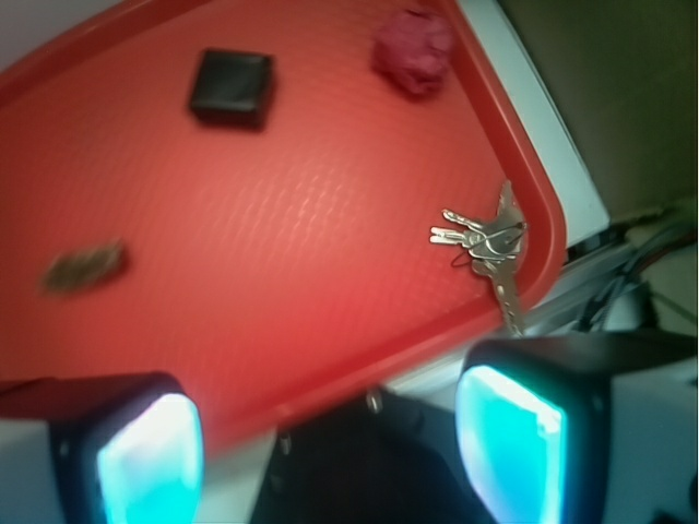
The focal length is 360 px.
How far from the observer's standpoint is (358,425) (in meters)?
0.210

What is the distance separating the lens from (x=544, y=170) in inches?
8.73

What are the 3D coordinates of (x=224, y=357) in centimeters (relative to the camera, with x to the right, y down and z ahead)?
(-6.9, 5.8, 23.1)

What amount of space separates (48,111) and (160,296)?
0.157 m

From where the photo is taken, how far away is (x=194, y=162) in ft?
0.779

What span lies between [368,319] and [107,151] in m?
0.209

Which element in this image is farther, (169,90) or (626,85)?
(169,90)

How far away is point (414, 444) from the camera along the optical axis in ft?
0.660

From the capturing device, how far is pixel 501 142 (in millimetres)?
233

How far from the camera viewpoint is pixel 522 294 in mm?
218

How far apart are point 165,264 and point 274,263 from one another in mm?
72

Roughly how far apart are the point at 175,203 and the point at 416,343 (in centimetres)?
18.1

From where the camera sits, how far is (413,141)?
0.241 m

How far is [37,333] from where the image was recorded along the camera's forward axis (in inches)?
8.99

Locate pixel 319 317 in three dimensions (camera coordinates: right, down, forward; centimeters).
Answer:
(-0.8, 3.2, 23.4)

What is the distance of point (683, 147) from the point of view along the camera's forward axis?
0.173 m

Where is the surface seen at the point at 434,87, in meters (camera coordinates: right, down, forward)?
(0.068, -0.120, 0.236)

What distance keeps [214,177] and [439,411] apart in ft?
0.675

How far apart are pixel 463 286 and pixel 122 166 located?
241mm
